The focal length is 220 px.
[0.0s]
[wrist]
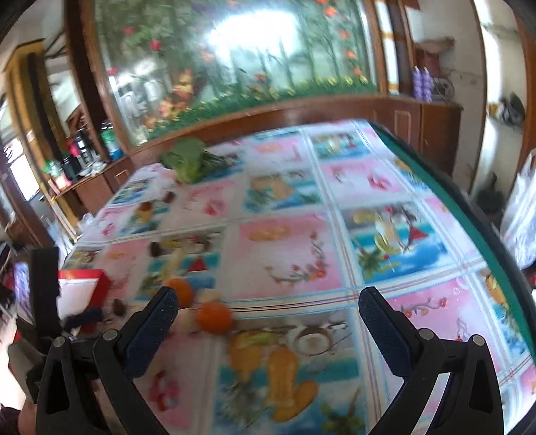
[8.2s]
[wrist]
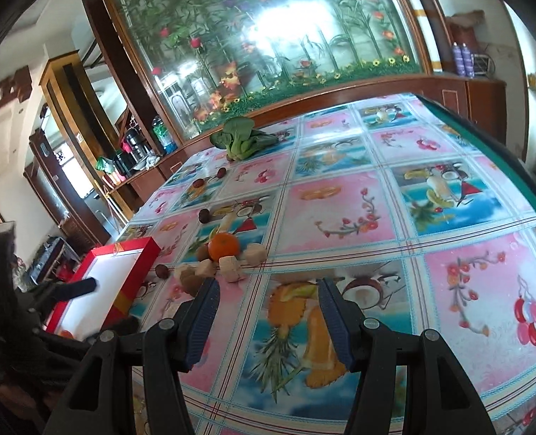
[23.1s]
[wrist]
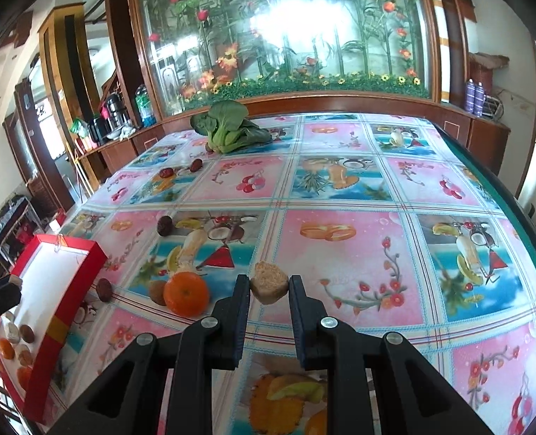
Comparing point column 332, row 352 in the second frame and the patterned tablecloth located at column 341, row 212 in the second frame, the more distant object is the patterned tablecloth located at column 341, row 212 in the second frame.
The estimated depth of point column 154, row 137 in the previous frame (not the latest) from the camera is 147.0 centimeters.
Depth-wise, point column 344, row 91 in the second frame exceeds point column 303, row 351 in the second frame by 90.0 centimeters.
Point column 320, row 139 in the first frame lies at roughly 50.0 centimeters from the camera.
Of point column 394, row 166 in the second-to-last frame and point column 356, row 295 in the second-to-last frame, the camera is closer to point column 356, row 295 in the second-to-last frame.
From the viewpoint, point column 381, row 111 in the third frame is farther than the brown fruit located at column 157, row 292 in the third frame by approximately 82.7 centimeters.
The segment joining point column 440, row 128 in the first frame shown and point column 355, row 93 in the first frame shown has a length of 60.9 centimeters.
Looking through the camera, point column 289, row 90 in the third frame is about 109.3 centimeters away.
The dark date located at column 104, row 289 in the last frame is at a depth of 16.8 centimeters.
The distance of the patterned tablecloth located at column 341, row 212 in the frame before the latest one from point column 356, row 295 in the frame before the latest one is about 10.6 centimeters.
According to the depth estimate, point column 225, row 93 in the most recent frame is 115.3 centimeters from the camera.
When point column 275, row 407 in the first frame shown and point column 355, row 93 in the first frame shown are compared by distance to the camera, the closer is point column 275, row 407 in the first frame shown.
